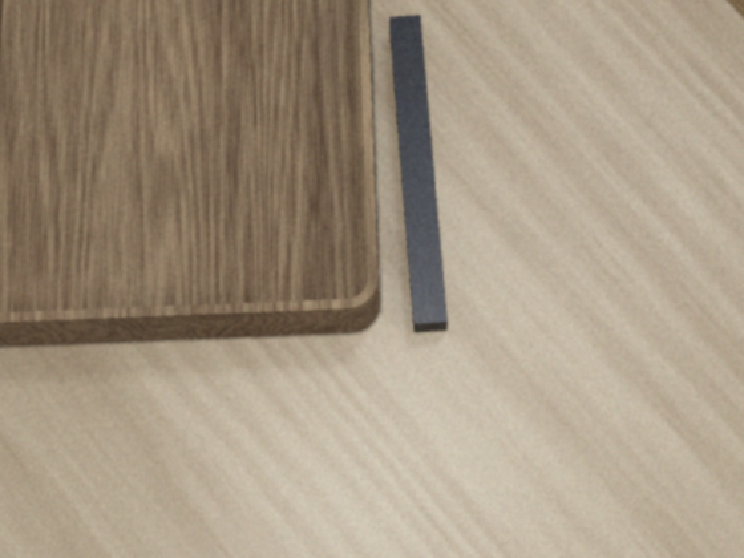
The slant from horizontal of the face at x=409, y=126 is 0°.
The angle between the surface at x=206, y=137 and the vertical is 90°.
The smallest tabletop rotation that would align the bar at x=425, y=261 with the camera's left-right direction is 86°.
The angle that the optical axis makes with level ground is 73°.
